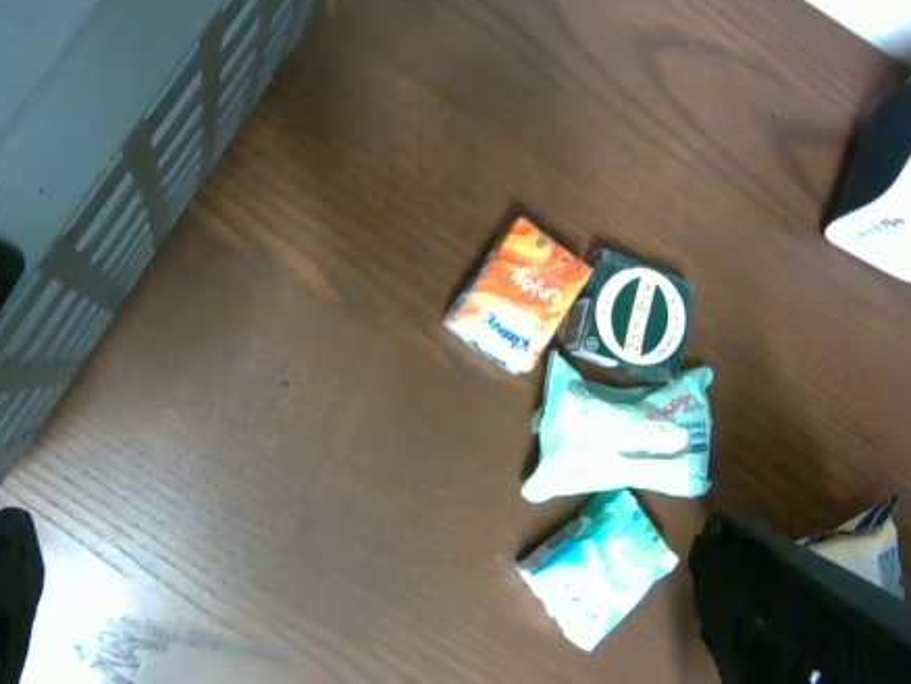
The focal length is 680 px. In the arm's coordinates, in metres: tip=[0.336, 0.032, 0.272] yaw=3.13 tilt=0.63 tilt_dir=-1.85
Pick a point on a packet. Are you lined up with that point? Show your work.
Packet: at (627, 435)
Where the gripper would land if lowered straight down: (260, 448)
Error right in the image ≈ 0.195 m
Error up in the image ≈ 0.008 m
Image right, in the arm's axes = (cos(yaw), sin(yaw)) = (cos(3.13), sin(3.13)) = (-1.000, 0.012)
Image up, in the arm's axes = (-sin(yaw), cos(yaw)) = (-0.012, -1.000)
Move = error right · image right + error up · image up = 0.195 · (-1.000, 0.012) + 0.008 · (-0.012, -1.000) = (-0.195, -0.006) m
New position = tip + move = (0.336, 0.032) + (-0.195, -0.006) = (0.141, 0.026) m
Length of the move = √((-0.195)² + (-0.006)²) = 0.195 m
Lined up (within 0.02 m)? 0.195 ≥ 0.02, so no
